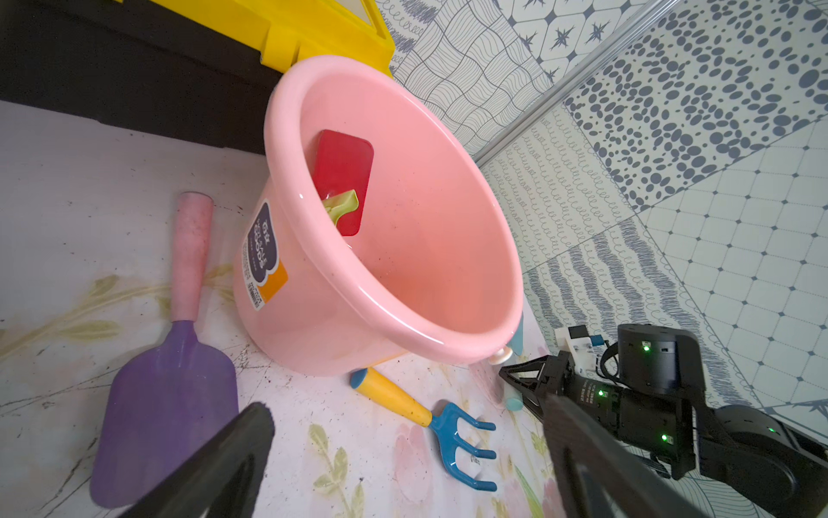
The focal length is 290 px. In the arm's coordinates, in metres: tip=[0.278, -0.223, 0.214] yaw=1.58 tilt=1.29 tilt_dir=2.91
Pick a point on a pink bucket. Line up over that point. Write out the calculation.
Pink bucket: at (312, 314)
Going straight down, the gripper lands at: (234, 480)
Gap right in the picture ≈ -0.015 m (measured parallel to the ground, though from here the point appears right of the landing spot)
Gap up in the picture ≈ 0.064 m
Picture right, in the arm's axes = (cos(yaw), sin(yaw)) = (cos(1.58), sin(1.58)) = (-0.009, 1.000)
Picture up, in the arm's axes = (-sin(yaw), cos(yaw)) = (-1.000, -0.009)
Move = gap right × picture right + gap up × picture up = -0.015 × (-0.009, 1.000) + 0.064 × (-1.000, -0.009) = (-0.064, -0.016) m
Goal = tip + move = (0.278, -0.223) + (-0.064, -0.016) = (0.214, -0.239) m
Distance to move = √((-0.064)² + (-0.016)²) = 0.066 m
Already lined up (within 0.02 m)? 0.066 ≥ 0.02, so no
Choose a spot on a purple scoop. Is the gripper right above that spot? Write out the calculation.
Purple scoop: at (174, 398)
Going straight down, the gripper lands at: (234, 480)
Gap right in the picture ≈ -0.058 m
Gap up in the picture ≈ 0.039 m
Picture right, in the arm's axes = (cos(yaw), sin(yaw)) = (cos(1.58), sin(1.58)) = (-0.009, 1.000)
Picture up, in the arm's axes = (-sin(yaw), cos(yaw)) = (-1.000, -0.009)
Move = gap right × picture right + gap up × picture up = -0.058 × (-0.009, 1.000) + 0.039 × (-1.000, -0.009) = (-0.038, -0.058) m
Goal = tip + move = (0.278, -0.223) + (-0.038, -0.058) = (0.240, -0.281) m
Distance to move = √((-0.038)² + (-0.058)²) = 0.069 m
Lined up (within 0.02 m)? 0.069 ≥ 0.02, so no
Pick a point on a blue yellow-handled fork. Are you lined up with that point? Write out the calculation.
Blue yellow-handled fork: at (369, 382)
Going straight down, the gripper lands at: (234, 480)
Gap right in the picture ≈ 0.090 m
Gap up in the picture ≈ 0.077 m
Picture right, in the arm's axes = (cos(yaw), sin(yaw)) = (cos(1.58), sin(1.58)) = (-0.009, 1.000)
Picture up, in the arm's axes = (-sin(yaw), cos(yaw)) = (-1.000, -0.009)
Move = gap right × picture right + gap up × picture up = 0.090 × (-0.009, 1.000) + 0.077 × (-1.000, -0.009) = (-0.078, 0.089) m
Goal = tip + move = (0.278, -0.223) + (-0.078, 0.089) = (0.200, -0.134) m
Distance to move = √((-0.078)² + 0.089²) = 0.118 m
Lined up (within 0.02 m)? 0.118 ≥ 0.02, so no
